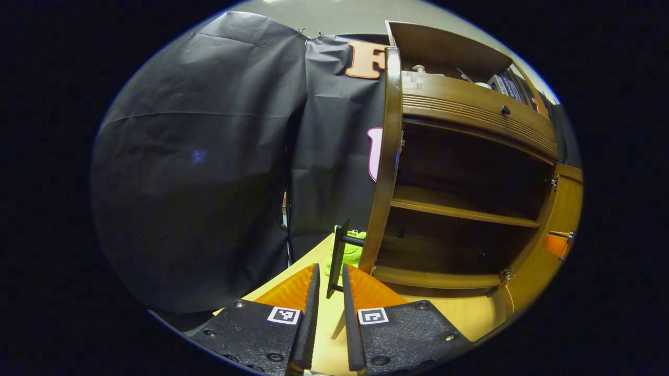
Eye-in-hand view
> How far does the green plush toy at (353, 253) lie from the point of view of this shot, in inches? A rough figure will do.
21
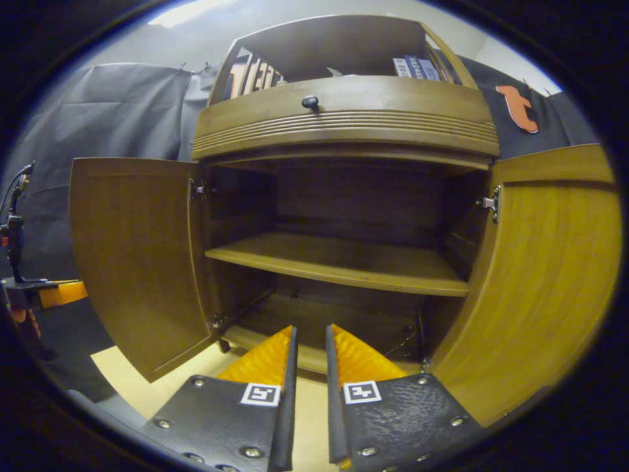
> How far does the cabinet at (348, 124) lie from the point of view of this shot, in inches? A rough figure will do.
9
